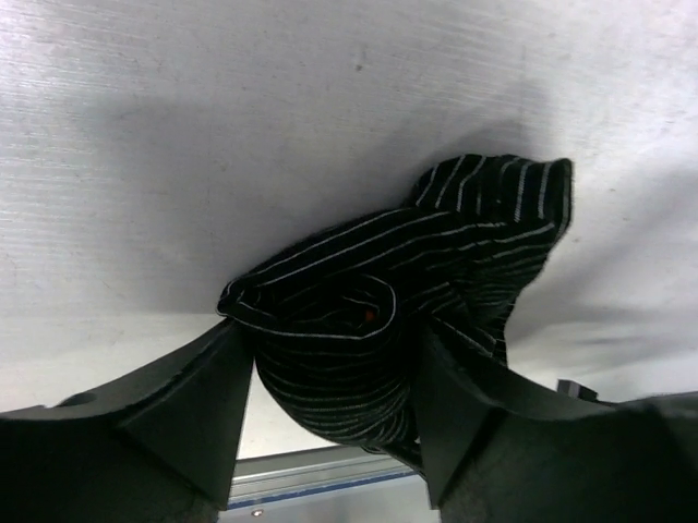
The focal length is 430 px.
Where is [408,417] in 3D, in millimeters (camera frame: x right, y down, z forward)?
(23, 56, 157)

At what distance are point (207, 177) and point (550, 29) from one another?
89 millimetres

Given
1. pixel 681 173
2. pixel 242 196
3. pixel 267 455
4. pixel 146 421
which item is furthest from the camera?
pixel 267 455

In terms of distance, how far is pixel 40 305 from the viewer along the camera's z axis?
4.96 inches

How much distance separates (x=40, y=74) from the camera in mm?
81

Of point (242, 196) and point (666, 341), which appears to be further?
point (666, 341)

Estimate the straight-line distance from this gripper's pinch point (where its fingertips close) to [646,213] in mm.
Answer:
129

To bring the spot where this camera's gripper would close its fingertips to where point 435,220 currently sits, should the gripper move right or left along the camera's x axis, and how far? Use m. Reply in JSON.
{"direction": "right", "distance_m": 0.030}

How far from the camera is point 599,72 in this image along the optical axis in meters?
0.111

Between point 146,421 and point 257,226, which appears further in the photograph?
point 257,226

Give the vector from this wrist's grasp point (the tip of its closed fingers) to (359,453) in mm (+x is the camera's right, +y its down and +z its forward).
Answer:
(14, 122, 168)

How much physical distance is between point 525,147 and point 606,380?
0.276m

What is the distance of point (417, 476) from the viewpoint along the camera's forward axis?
405 mm

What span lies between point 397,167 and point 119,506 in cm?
9.7

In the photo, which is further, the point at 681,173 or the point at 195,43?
the point at 681,173

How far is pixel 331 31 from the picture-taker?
8.8cm

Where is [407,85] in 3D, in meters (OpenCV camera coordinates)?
(0.014, -0.043, 0.101)

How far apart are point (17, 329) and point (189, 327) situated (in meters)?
0.050

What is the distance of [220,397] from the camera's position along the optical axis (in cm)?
10.7

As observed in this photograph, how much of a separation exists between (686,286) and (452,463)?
0.217 metres

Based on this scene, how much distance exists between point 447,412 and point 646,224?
0.455ft

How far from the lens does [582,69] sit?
10.9cm

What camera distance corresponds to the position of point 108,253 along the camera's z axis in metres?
0.117

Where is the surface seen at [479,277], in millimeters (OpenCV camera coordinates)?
(39, 3, 128)

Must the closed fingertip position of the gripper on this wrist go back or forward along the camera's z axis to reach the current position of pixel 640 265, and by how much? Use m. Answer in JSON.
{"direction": "forward", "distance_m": 0.049}

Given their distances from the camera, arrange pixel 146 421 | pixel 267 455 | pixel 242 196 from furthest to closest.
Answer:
pixel 267 455 → pixel 242 196 → pixel 146 421

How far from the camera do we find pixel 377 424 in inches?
5.65
